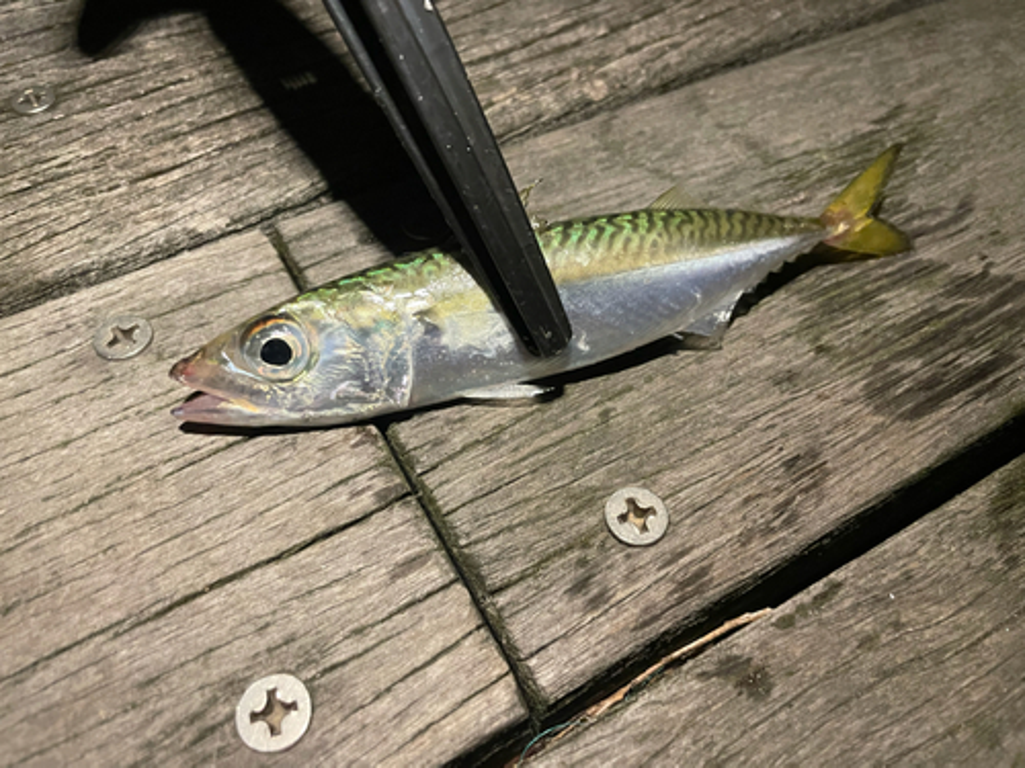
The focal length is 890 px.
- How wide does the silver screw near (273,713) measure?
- 1.3 cm
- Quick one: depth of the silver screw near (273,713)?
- 16.2 cm
